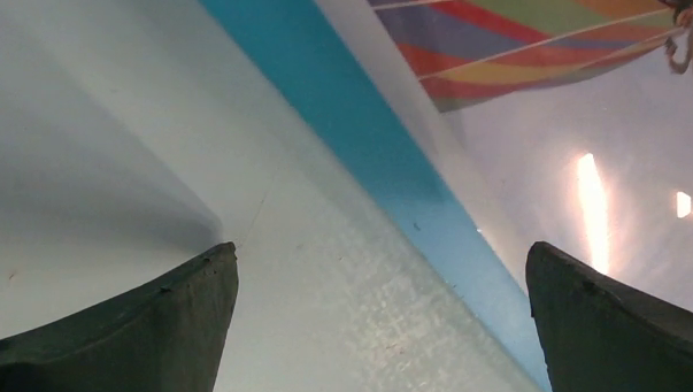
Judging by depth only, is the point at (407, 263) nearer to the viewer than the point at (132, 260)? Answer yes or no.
no
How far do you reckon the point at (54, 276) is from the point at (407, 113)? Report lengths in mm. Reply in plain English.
~108 mm
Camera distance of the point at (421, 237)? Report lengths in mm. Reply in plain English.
Estimated at 169 mm.
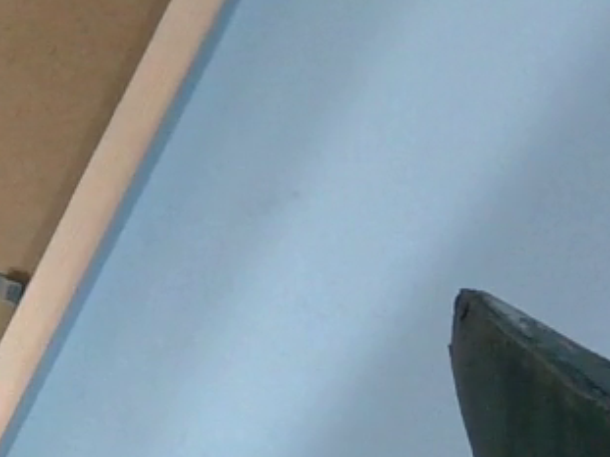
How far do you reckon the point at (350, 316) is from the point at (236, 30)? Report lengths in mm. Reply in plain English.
~106 mm
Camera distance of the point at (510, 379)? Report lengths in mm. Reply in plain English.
Estimated at 123 mm.
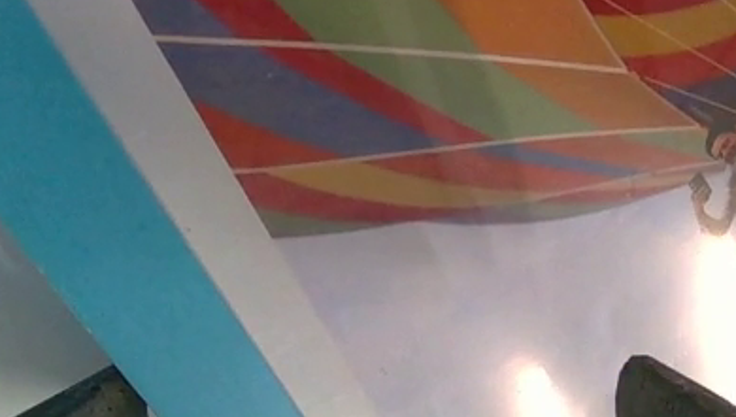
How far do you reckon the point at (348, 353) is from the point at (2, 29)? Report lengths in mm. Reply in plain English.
~80 mm
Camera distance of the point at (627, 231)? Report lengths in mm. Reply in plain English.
Estimated at 168 mm.
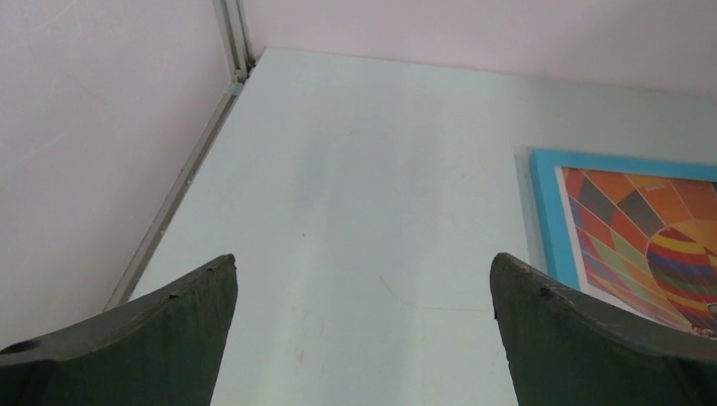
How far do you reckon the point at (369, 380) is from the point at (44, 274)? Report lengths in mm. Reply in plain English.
~287 mm
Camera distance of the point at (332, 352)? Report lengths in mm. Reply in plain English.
Estimated at 375 mm.
